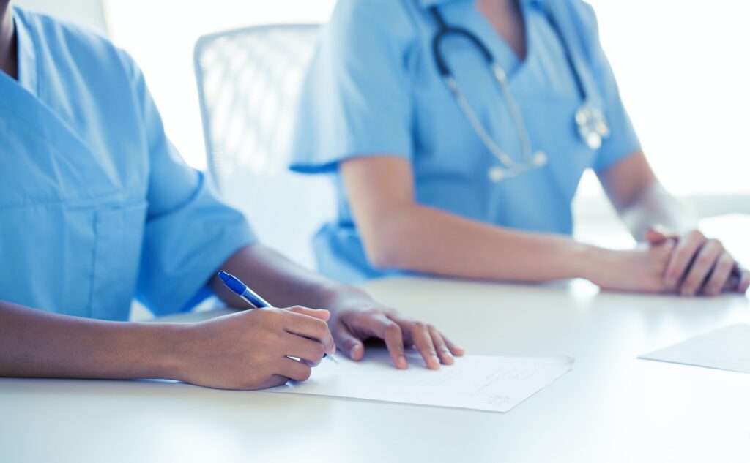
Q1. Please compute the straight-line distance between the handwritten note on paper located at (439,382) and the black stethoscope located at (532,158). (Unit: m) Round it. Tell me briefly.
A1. Roughly 0.7 m.

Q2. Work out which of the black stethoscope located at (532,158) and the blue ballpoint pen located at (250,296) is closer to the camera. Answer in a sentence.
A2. The blue ballpoint pen sits closer.

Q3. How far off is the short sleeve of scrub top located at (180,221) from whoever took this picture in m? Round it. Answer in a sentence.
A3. I'd estimate 1.4 m.

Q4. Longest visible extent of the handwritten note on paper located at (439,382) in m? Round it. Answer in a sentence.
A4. I make the handwritten note on paper located at (439,382) about 0.3 m.

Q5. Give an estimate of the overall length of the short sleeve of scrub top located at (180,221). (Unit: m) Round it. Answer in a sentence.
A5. It measures roughly 0.3 m.

